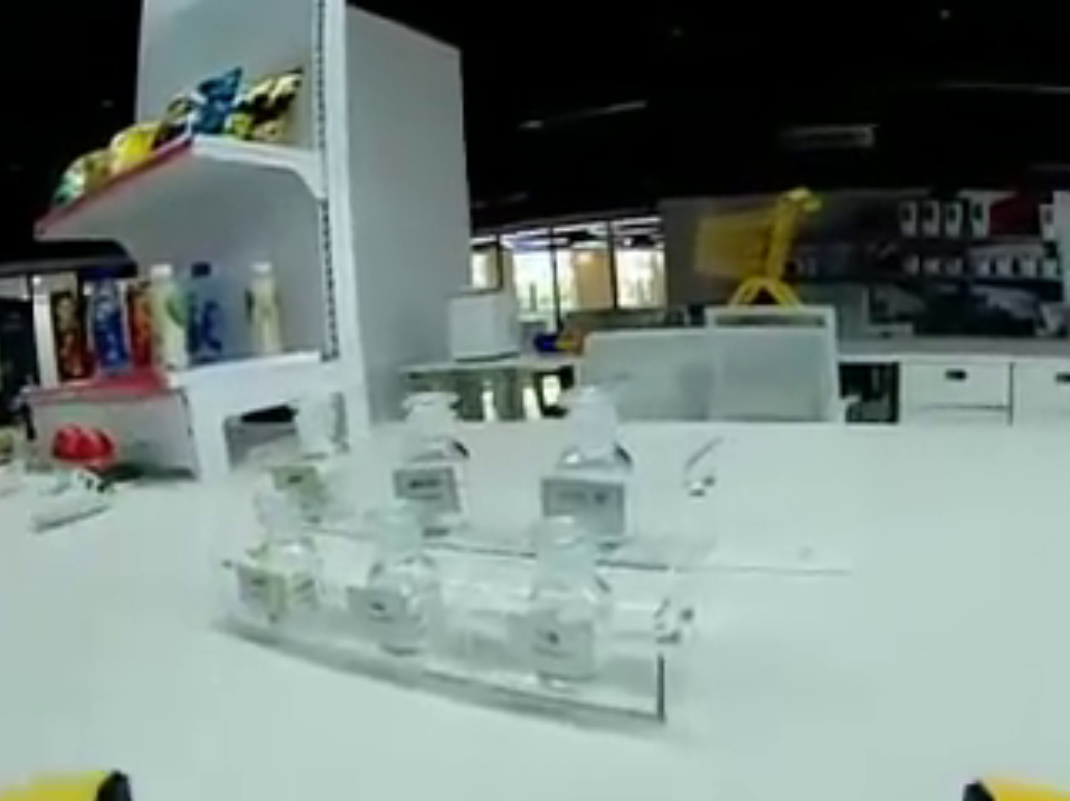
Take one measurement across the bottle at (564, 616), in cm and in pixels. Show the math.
True size ≈ 8.4 cm
Edges: (552, 682), (582, 528)
Size in the image = √((582 - 552)² + (682 - 528)²) = 157 px
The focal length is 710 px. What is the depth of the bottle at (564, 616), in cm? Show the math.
Distance = focal length × true size / size in the image = 710 × 8.4 / 157 = 38.0 cm
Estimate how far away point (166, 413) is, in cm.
100.8
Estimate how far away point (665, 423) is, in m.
1.221
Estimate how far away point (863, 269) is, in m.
4.808
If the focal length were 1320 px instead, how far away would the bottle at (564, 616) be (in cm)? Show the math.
Distance = focal length × true size / size in the image = 1320 × 8.4 / 157 = 70.6 cm
